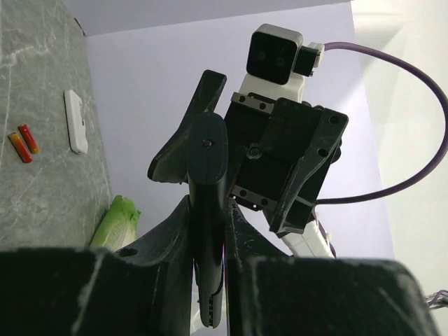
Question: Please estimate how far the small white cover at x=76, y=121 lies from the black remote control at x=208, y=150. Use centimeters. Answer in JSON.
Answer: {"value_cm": 54.9}

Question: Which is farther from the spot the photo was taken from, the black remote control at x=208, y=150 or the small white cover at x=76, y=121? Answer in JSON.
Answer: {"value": "small white cover"}

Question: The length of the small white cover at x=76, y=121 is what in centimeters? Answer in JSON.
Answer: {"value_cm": 13.6}

